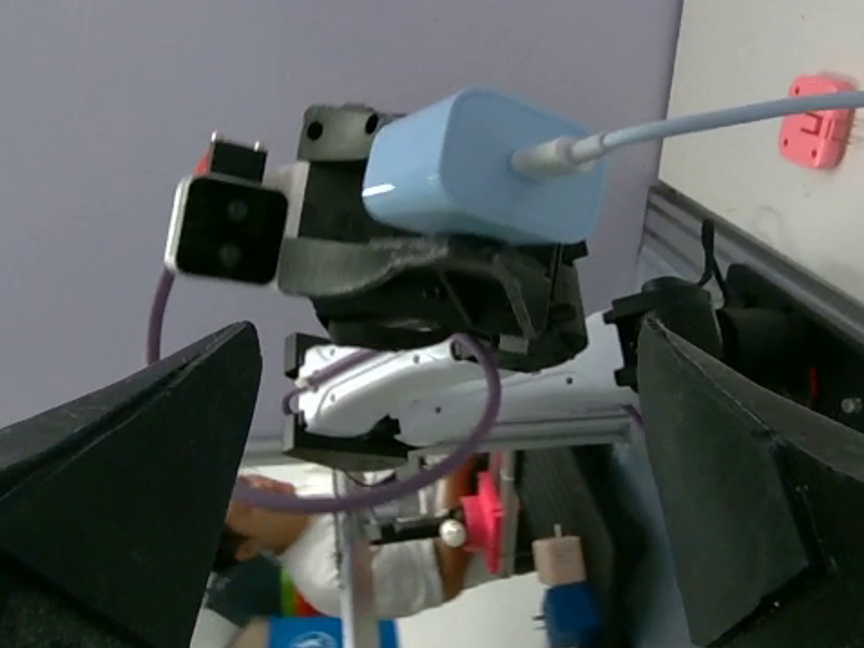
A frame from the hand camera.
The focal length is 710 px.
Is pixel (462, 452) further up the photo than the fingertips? No.
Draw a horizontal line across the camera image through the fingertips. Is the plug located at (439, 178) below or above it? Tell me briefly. In the camera image, the plug located at (439, 178) is above the fingertips.
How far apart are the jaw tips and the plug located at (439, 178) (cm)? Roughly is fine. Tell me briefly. Measured from the fingertips, the plug located at (439, 178) is 3 cm away.
